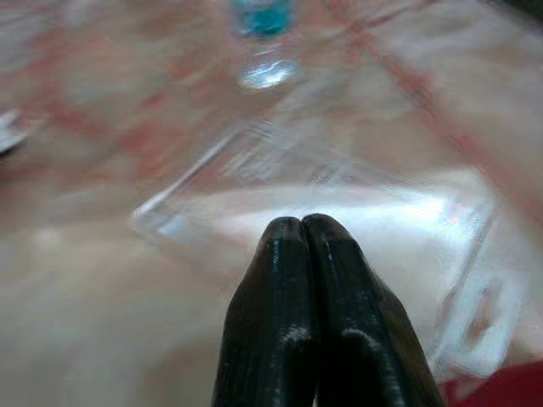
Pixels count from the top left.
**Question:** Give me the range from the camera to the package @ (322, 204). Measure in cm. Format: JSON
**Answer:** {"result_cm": 20}

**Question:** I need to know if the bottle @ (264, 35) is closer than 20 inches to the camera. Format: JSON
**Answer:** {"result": true}

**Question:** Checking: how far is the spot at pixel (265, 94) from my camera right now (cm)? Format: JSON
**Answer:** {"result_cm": 29}

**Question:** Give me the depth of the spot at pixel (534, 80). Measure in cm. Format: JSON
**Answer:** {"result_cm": 26}

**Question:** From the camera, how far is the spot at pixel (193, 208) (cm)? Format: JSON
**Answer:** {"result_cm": 21}

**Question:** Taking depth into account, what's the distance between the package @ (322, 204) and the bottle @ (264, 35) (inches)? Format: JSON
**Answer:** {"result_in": 6}

